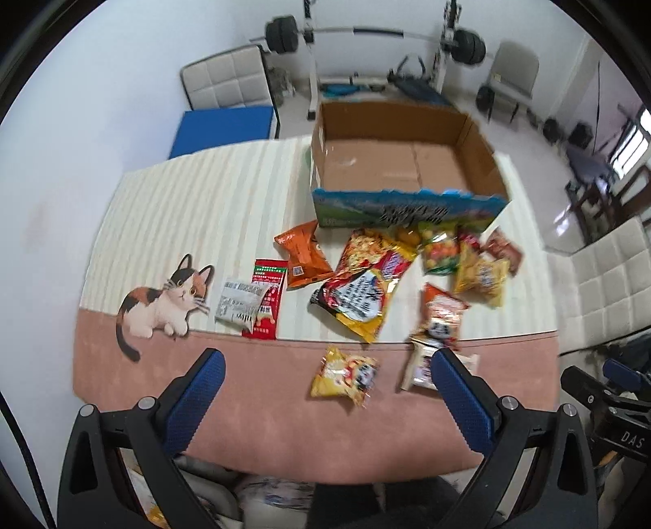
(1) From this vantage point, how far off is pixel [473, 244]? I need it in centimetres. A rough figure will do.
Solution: Roughly 38 centimetres from the viewpoint.
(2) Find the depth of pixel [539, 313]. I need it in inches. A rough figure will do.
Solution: Approximately 14 inches.
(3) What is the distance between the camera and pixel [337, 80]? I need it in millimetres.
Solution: 1544 millimetres, roughly.
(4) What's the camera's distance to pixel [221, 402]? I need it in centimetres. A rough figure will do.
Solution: Somewhere near 35 centimetres.
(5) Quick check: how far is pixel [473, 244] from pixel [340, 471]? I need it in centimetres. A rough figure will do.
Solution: 44 centimetres or so.
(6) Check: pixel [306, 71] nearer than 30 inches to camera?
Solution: nope
